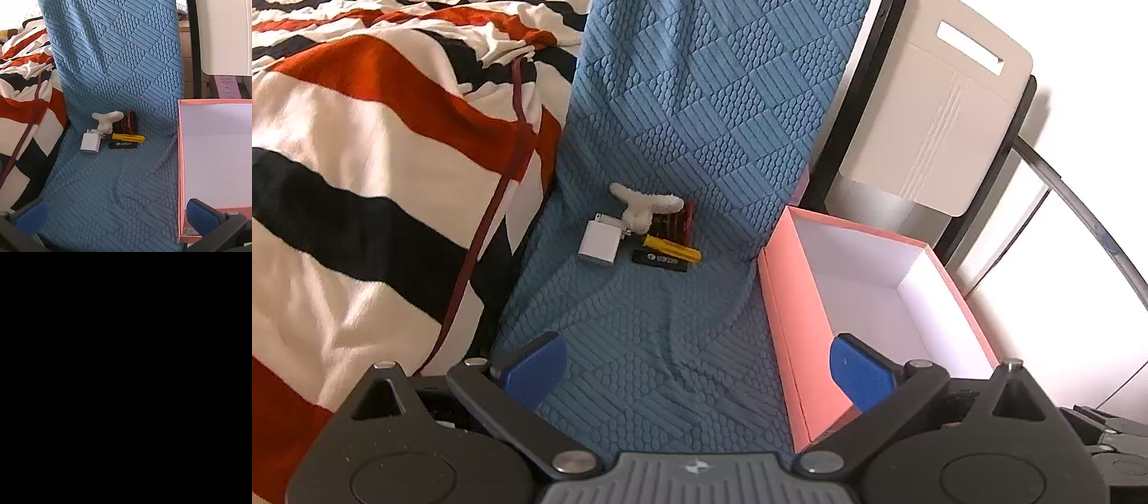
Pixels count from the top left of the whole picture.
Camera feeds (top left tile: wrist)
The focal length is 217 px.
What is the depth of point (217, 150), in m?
0.544
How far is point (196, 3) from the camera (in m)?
0.404
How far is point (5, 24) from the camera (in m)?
1.354
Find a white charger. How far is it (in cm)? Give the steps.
Position in the image: (91, 142)
Edges: (89, 152), (93, 131)
Span in pixels = √((93 - 89)² + (152 - 131)²) = 21 px
True span ≈ 6.2 cm
Depth = focal length · true span / span in pixels = 217 · 6.2 / 21 = 64.1 cm
